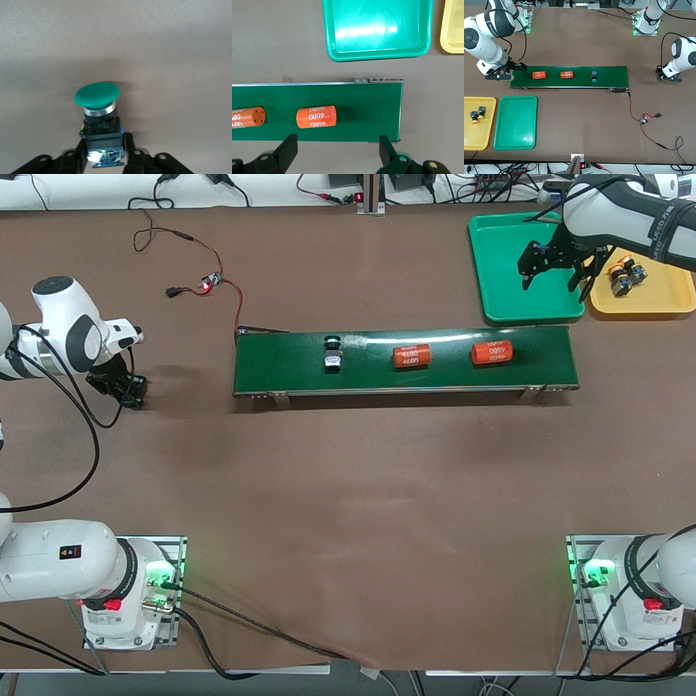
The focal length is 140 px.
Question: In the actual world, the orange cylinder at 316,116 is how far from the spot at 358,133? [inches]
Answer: 4.6

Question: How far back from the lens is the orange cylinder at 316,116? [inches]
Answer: 11.8

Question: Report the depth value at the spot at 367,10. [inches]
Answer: 13.6

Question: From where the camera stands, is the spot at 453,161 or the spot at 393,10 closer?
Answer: spot at 393,10

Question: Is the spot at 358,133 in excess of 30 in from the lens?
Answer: no

